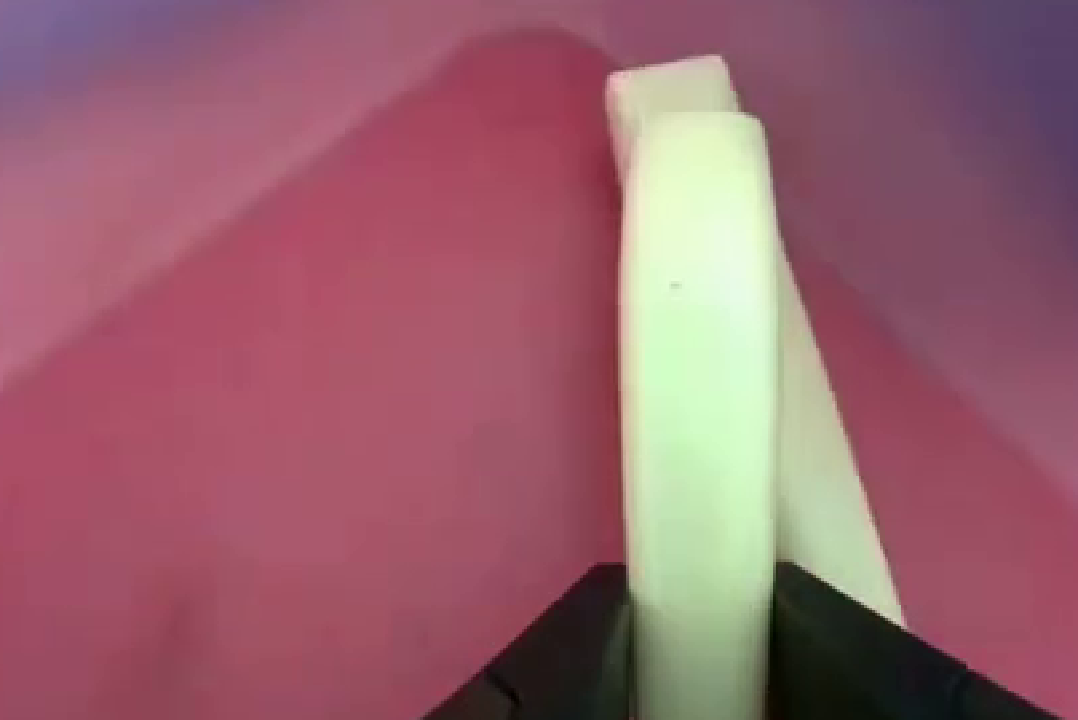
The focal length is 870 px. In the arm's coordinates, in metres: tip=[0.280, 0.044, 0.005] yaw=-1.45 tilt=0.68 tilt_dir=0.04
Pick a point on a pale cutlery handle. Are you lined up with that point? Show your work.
Pale cutlery handle: pixel (702, 365)
Going straight down, the gripper lands at: (690, 594)
Offset right in the image ~ -0.002 m
Offset up in the image ~ 0.021 m
Image right, in the arm's axes = (cos(yaw), sin(yaw)) = (cos(-1.45), sin(-1.45)) = (0.121, -0.993)
Image up, in the arm's axes = (-sin(yaw), cos(yaw)) = (0.993, 0.121)
Move = offset right * image right + offset up * image up = -0.002 * (0.121, -0.993) + 0.021 * (0.993, 0.121) = (0.021, 0.005) m
Target = tip + move = (0.280, 0.044) + (0.021, 0.005) = (0.301, 0.049) m
Length of the move = sqrt(0.021**2 + 0.005**2) = 0.022 m
Lined up (within 0.02 m)? 0.022 >= 0.02, so no
